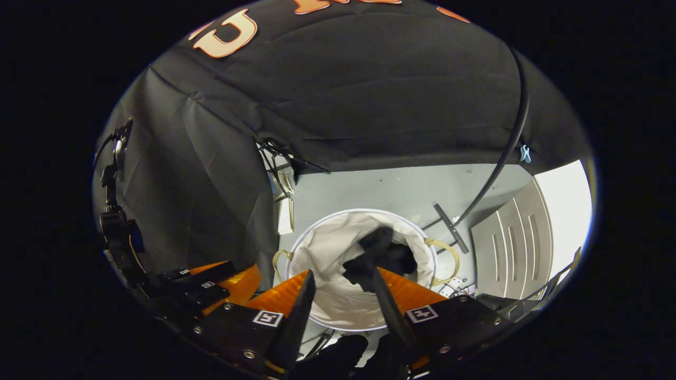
* **estimated depth of point 377,146:** 91 cm
* **camera proximity point 334,119 vs point 303,201:** point 334,119
* **point 238,192 camera depth:** 82 cm
* **Distance (point 328,208, point 377,146):** 54 cm
* **depth of point 302,165:** 113 cm
* **point 427,175 z distance from camera:** 94 cm
